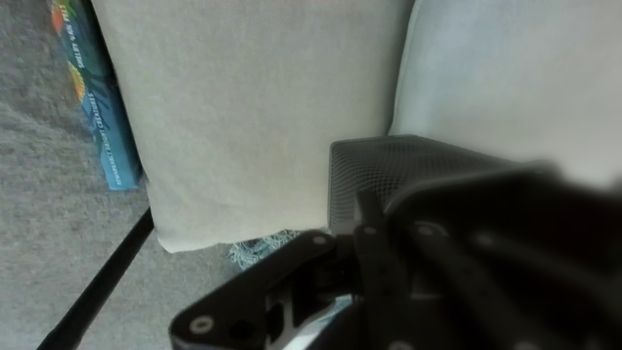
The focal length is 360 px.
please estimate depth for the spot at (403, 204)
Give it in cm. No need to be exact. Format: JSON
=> {"result_cm": 15}
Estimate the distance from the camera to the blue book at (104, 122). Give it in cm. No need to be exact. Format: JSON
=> {"result_cm": 39}
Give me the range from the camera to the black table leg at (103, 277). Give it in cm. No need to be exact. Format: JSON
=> {"result_cm": 42}
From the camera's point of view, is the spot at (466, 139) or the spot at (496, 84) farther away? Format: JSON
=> {"result": "spot at (466, 139)"}
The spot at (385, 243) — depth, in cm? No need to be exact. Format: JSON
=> {"result_cm": 12}
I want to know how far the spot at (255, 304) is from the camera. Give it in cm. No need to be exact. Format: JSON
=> {"result_cm": 9}
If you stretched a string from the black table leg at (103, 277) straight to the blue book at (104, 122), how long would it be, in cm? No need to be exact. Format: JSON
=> {"result_cm": 18}
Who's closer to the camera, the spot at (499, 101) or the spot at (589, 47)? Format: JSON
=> {"result": "spot at (589, 47)"}
